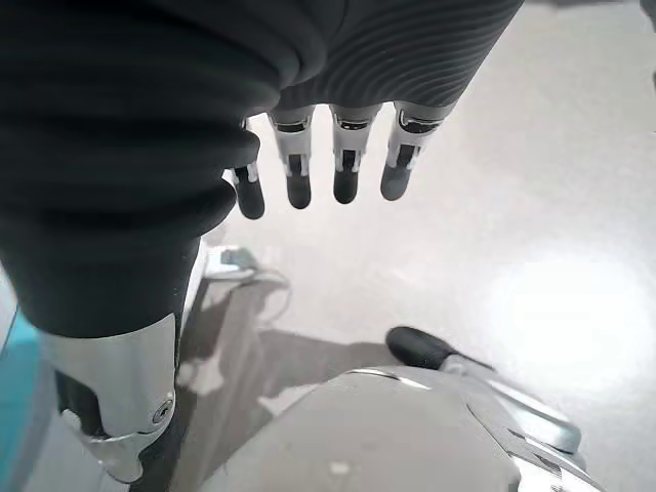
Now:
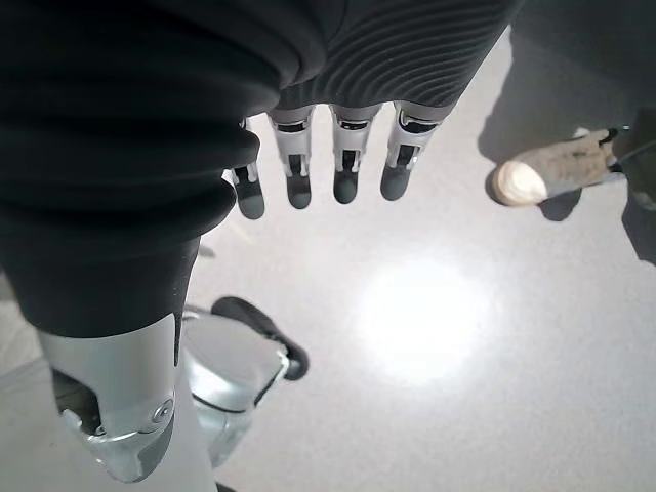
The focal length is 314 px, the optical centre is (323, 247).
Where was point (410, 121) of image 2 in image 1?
on the gripper
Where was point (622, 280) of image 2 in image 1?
out of view
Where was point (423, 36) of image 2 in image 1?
on the gripper
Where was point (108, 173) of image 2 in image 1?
on the gripper
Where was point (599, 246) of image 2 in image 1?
out of view
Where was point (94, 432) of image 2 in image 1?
on the gripper
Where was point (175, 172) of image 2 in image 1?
on the gripper
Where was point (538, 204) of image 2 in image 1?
out of view
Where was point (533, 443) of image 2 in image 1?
out of view
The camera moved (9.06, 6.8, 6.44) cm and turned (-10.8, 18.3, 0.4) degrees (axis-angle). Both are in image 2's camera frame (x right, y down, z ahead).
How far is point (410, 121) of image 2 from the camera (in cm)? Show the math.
Same point in image 1: it moves with the camera, so can't triangulate
Depth by eye ≈ 10.4 cm
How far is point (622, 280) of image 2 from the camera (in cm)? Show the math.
Same point in image 1: out of view, so can't triangulate
Depth by eye ≈ 63.1 cm
